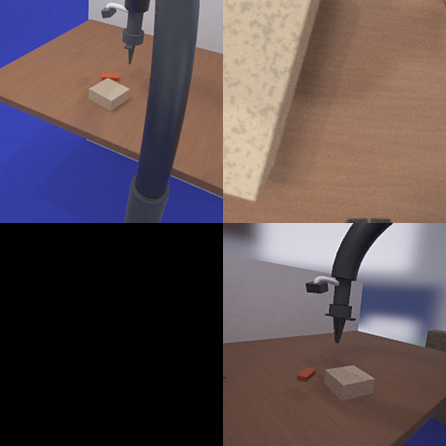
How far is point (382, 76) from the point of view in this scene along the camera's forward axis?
0.817 ft

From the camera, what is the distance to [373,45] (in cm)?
24.5

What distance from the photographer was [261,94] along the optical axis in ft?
0.702

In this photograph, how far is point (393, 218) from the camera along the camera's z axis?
0.272 metres
